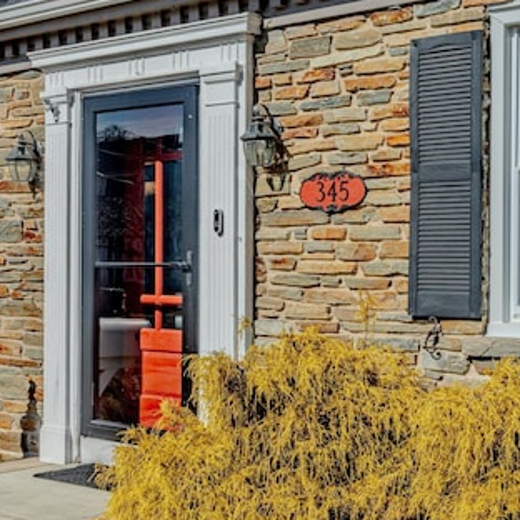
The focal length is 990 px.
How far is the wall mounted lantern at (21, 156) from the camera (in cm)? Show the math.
Endpoints: (27, 131), (24, 184)
Real span ~ 34.7 cm
Span in pixels = sqrt((27 - 24)**2 + (184 - 131)**2) = 53 px
Distance = focal length * real span / span in pixels = 990 * 34.7 / 53 = 648.2 cm
